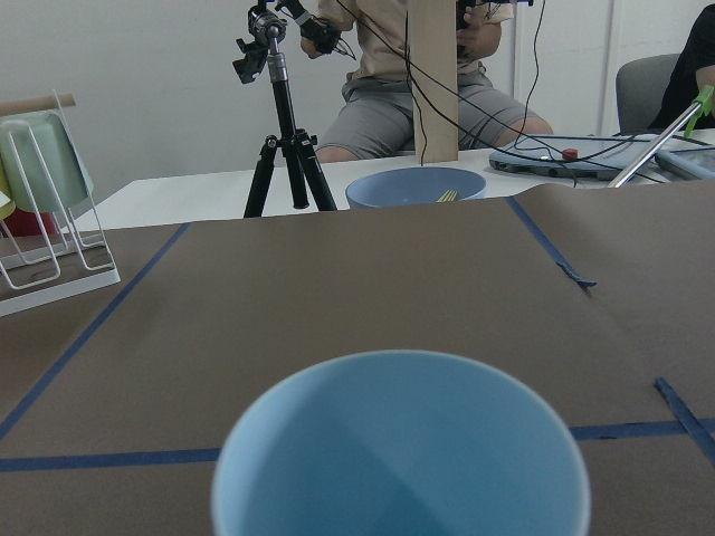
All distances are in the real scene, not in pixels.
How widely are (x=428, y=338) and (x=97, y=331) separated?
0.269 m

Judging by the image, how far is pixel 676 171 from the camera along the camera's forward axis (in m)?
0.933

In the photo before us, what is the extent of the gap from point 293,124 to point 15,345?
402 millimetres

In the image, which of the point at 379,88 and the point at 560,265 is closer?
the point at 560,265

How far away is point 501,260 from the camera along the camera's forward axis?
18.62 inches

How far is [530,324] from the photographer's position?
37.5cm

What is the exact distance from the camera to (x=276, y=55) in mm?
629

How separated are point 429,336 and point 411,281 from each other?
0.088 metres

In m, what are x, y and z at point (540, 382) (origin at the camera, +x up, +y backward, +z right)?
(-0.068, -0.316, 0.111)

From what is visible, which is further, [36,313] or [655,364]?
[36,313]

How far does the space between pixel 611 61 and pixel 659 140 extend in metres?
1.629

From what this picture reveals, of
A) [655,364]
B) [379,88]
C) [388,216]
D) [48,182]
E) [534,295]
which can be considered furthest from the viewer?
[379,88]

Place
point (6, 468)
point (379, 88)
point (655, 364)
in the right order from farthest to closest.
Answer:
point (379, 88), point (655, 364), point (6, 468)

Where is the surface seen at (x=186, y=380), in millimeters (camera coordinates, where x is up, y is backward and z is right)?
(-74, -352, -117)

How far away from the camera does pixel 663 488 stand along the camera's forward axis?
24.0 cm

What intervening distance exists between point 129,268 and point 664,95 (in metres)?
1.673

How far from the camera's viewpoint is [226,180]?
4.025 feet

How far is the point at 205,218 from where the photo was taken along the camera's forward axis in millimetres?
989

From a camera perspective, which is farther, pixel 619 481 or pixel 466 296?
pixel 466 296

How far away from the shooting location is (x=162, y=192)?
1187 mm

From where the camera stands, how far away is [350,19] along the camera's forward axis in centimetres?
150.7

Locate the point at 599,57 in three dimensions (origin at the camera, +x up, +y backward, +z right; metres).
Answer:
(0.955, -2.315, 1.078)

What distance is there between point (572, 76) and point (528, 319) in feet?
7.642
